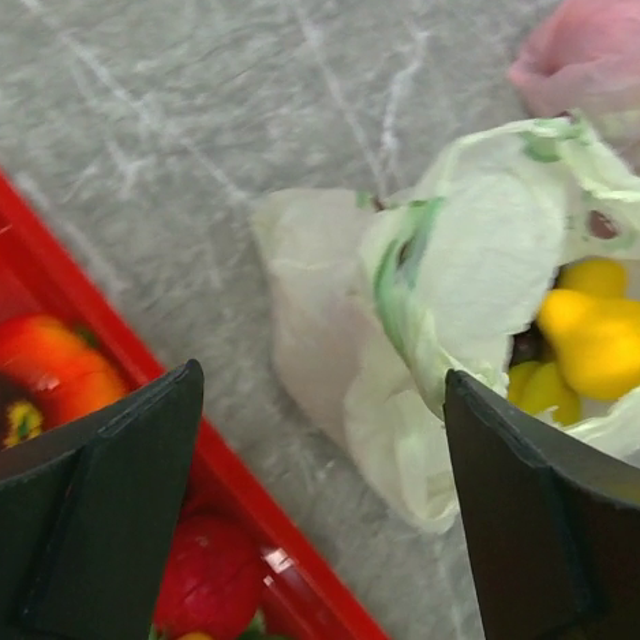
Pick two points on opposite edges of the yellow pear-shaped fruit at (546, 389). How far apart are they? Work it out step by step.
Actual size ≈ 4.0 cm
Opposite edges: (527, 383), (579, 400)
Apparent size = √((579 - 527)² + (400 - 383)²) = 55 px
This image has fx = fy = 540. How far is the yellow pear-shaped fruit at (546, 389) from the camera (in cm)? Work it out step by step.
Depth = focal length × actual size / apparent size = 540 × 4.0 / 55 = 39.3 cm
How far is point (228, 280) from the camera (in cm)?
38.2
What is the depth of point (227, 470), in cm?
27.3
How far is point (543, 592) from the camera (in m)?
0.075
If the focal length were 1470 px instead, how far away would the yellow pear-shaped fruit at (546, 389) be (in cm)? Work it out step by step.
Depth = focal length × actual size / apparent size = 1470 × 4.0 / 55 = 106.9 cm
